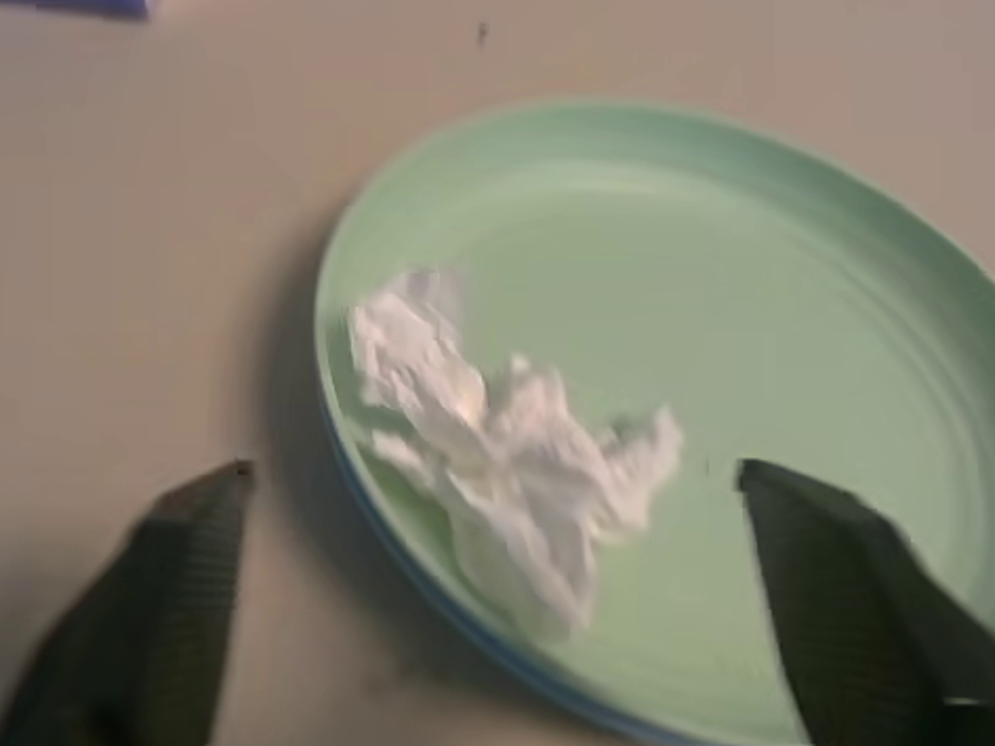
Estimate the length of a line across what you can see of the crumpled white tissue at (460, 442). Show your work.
Physical size ≈ 7.4 cm
Opposite edges: (361, 384), (623, 539)
Apparent size = √((623 - 361)² + (539 - 384)²) = 304 px
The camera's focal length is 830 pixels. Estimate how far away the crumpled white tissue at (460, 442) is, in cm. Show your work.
Depth = focal length · physical size / apparent size = 830 · 7.4 / 304 = 20.2 cm
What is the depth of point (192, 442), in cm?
21.0
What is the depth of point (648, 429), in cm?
21.7
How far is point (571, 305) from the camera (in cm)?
24.1
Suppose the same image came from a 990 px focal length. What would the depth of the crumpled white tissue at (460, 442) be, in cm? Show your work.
Depth = focal length · physical size / apparent size = 990 · 7.4 / 304 = 24.1 cm
